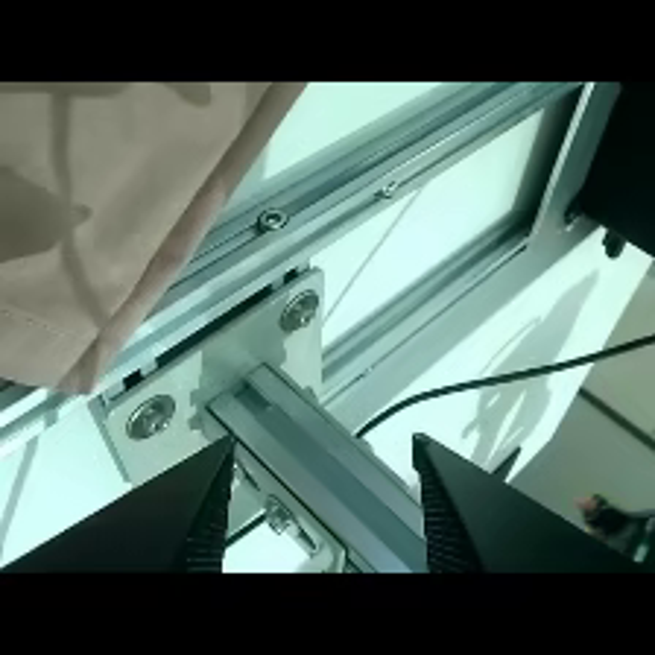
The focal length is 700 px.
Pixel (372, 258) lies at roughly 34 cm from the camera.
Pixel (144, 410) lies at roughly 25 cm from the camera.
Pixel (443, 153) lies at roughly 30 cm from the camera.
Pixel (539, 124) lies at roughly 37 cm from the camera.
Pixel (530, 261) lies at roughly 46 cm from the camera.
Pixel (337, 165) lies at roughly 27 cm from the camera.
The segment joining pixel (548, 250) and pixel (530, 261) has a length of 2 cm.
